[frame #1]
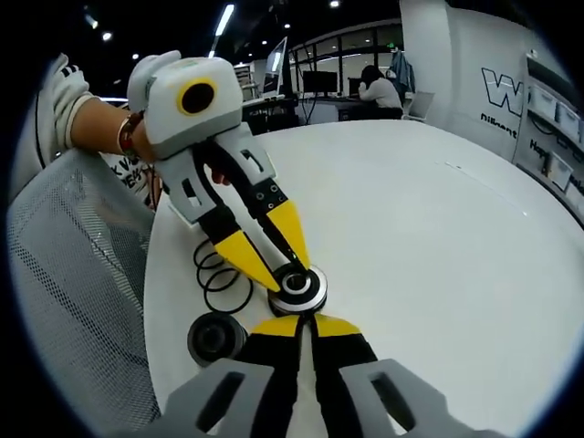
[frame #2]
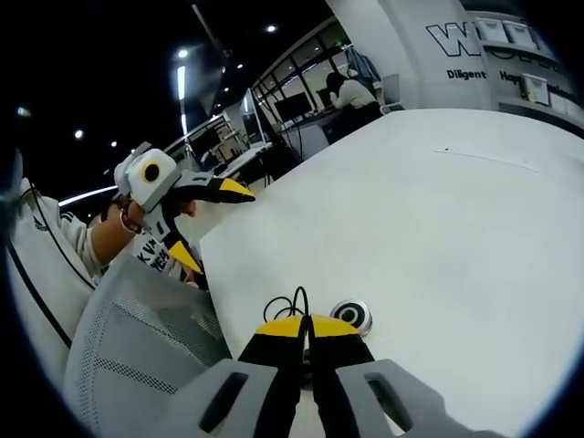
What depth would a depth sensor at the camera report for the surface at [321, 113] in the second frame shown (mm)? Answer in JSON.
{"value_mm": 2231}
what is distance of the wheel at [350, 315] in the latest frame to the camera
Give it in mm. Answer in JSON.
{"value_mm": 167}
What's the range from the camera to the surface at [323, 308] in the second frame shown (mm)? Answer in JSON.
{"value_mm": 209}
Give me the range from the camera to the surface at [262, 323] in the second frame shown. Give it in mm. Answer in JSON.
{"value_mm": 226}
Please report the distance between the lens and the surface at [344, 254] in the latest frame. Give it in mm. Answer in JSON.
{"value_mm": 263}
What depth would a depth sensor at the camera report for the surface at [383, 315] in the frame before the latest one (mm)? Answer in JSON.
{"value_mm": 119}
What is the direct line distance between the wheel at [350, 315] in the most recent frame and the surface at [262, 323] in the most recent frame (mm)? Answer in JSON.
{"value_mm": 122}
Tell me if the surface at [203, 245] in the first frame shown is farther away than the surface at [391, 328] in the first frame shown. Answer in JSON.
{"value": true}
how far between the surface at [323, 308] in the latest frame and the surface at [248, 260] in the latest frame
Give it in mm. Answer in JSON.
{"value_mm": 195}
